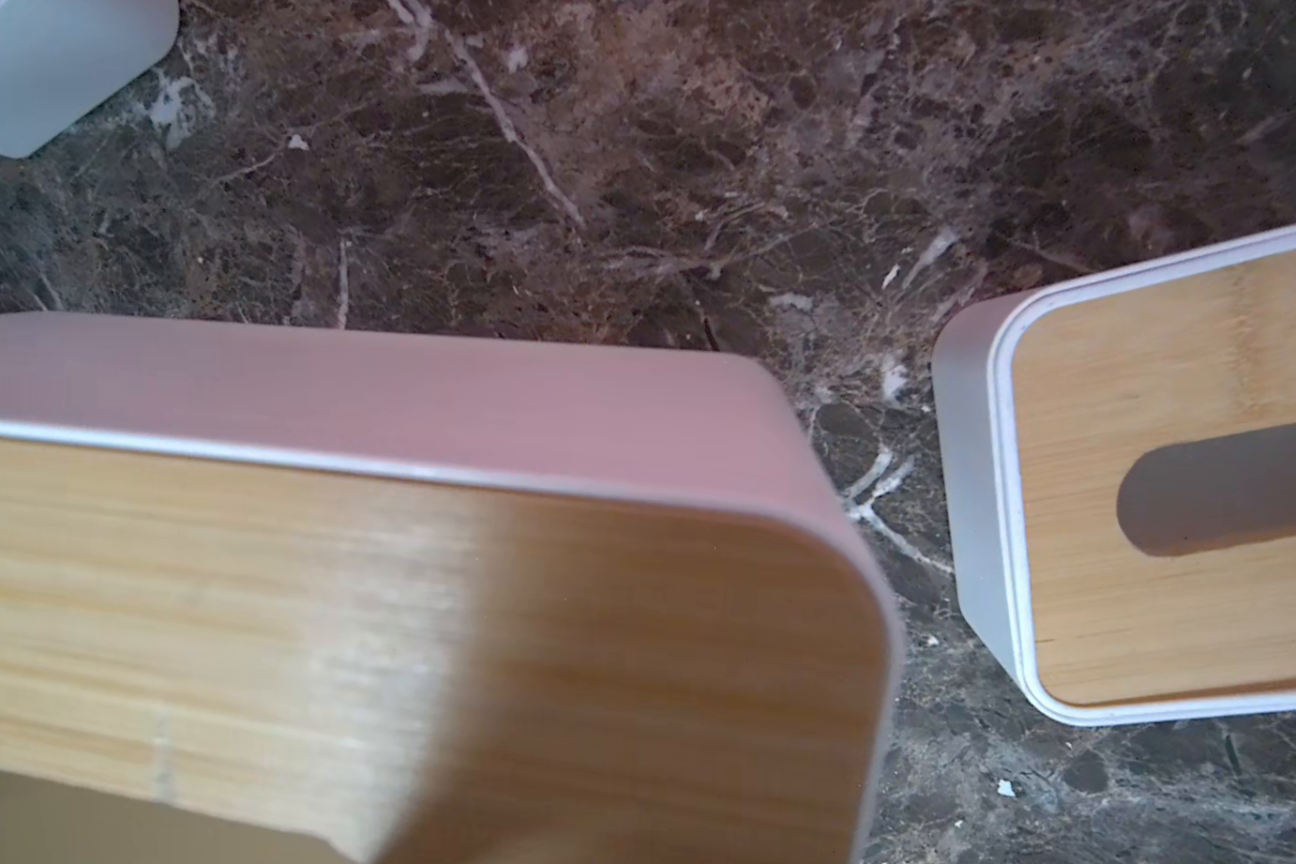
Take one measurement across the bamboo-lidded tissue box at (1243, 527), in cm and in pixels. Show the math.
Physical size ≈ 12.3 cm
Edges: (1217, 247), (1261, 710)
Apparent size = sqrt((1261 - 1217)^2 + (710 - 247)^2) = 465 px
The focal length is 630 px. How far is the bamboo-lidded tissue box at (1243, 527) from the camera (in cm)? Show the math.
Distance = focal length * physical size / apparent size = 630 * 12.3 / 465 = 16.7 cm
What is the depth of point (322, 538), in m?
0.067
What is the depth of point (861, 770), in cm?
6.3
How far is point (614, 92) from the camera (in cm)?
24.0
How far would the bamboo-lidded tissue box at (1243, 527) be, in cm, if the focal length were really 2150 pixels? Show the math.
Distance = focal length * physical size / apparent size = 2150 * 12.3 / 465 = 56.9 cm
